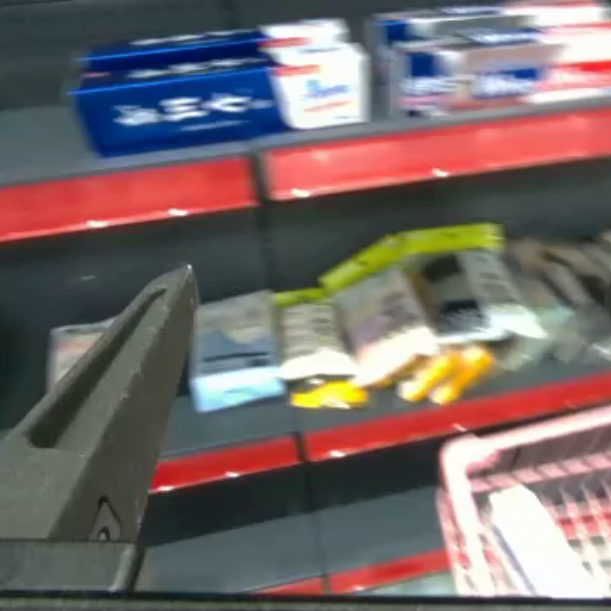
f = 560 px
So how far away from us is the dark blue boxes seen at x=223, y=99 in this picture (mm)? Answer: About 442 millimetres from the camera.
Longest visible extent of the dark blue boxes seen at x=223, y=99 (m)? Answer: I'd put the dark blue boxes seen at x=223, y=99 at 0.226 metres.
